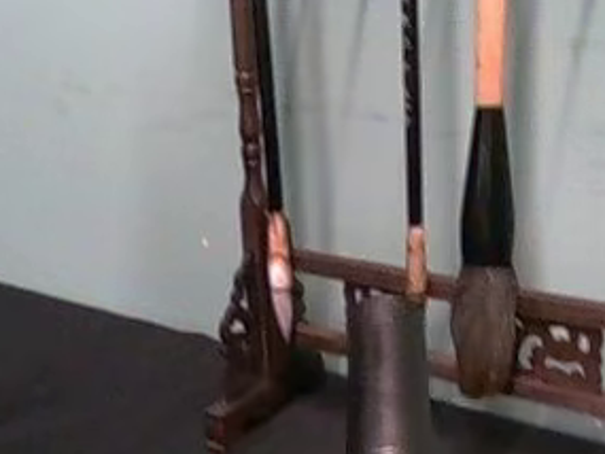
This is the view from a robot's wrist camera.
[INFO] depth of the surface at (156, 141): 60.7 cm
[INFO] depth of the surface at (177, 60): 57.3 cm
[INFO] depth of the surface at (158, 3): 56.9 cm
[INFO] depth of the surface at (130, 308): 67.5 cm
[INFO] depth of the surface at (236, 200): 57.4 cm
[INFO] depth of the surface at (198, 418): 51.5 cm
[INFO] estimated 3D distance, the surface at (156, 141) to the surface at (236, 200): 8.2 cm
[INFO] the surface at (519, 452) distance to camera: 44.9 cm
